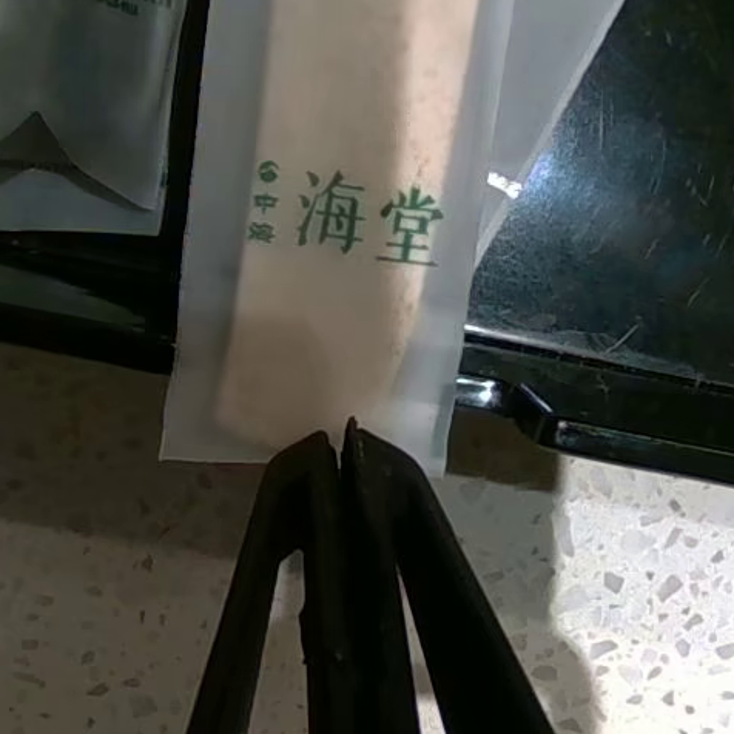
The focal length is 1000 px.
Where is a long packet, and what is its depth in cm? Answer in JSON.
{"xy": [355, 37], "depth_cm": 11.3}
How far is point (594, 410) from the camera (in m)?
0.13
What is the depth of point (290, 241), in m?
0.12
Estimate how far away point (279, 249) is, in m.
0.12
